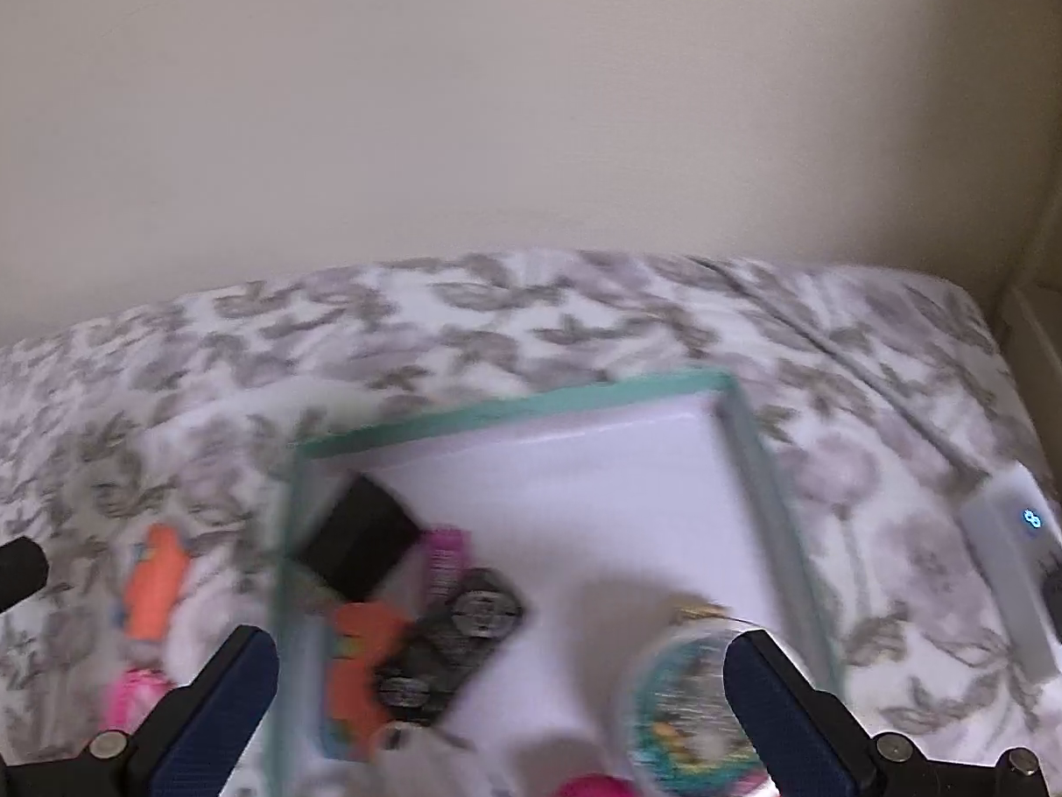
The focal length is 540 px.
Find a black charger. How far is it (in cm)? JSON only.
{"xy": [361, 535], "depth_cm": 22.1}
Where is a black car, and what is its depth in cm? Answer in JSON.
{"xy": [453, 643], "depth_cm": 19.3}
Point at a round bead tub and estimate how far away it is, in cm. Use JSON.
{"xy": [692, 710], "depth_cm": 15.7}
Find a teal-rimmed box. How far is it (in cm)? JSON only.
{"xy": [512, 411], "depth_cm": 26.4}
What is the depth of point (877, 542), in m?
0.217
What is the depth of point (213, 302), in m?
0.419
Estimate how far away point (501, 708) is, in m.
0.210
